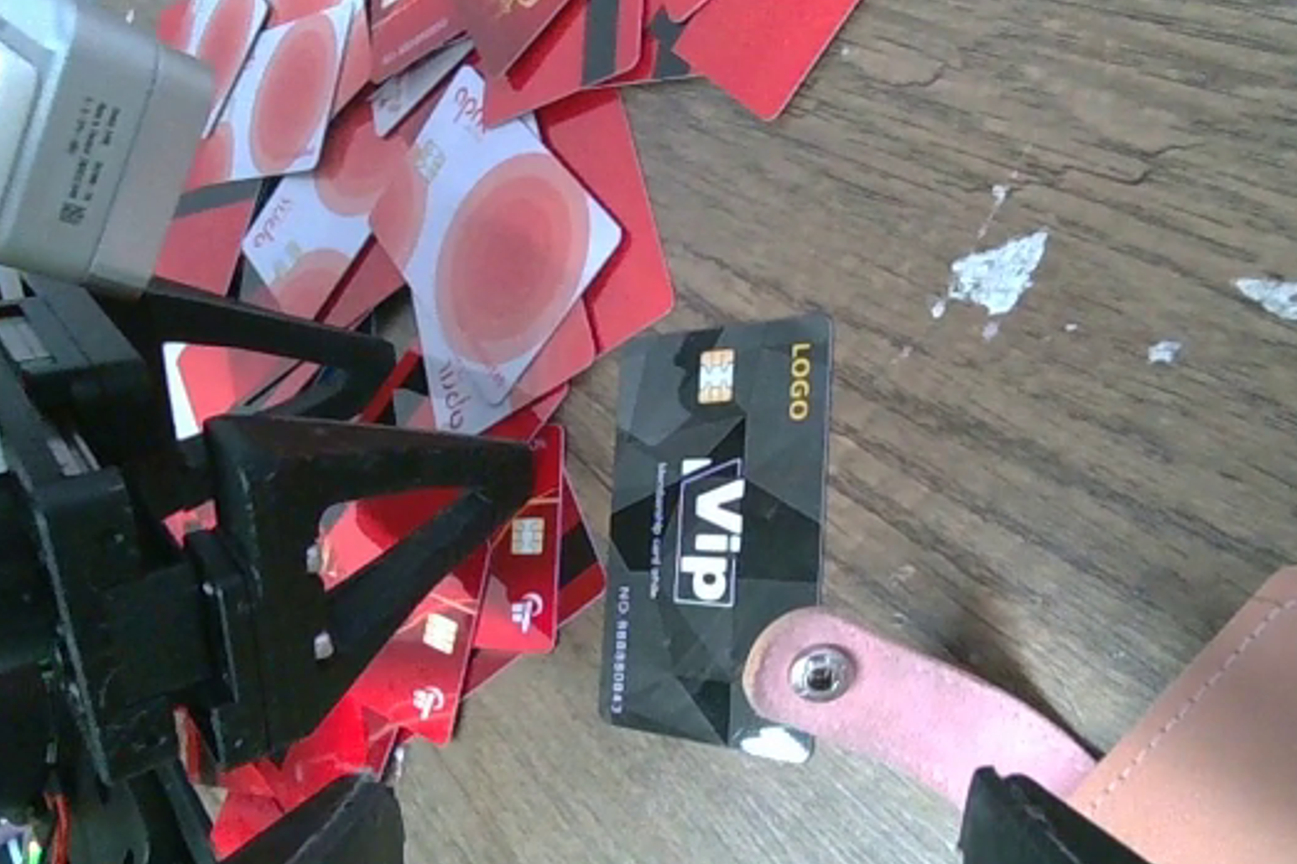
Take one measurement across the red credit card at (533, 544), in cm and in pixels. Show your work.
Actual size ≈ 5.4 cm
Edge pixels: (512, 649), (559, 426)
Size in pixels = sqrt((559 - 512)^2 + (649 - 426)^2) = 228 px
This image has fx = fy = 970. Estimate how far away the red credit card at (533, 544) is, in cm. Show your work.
Distance = focal length * actual size / size in pixels = 970 * 5.4 / 228 = 23.0 cm
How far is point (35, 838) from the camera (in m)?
0.372
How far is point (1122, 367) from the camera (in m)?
0.152
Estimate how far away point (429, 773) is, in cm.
24.8
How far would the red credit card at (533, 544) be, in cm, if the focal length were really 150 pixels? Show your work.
Distance = focal length * actual size / size in pixels = 150 * 5.4 / 228 = 3.6 cm
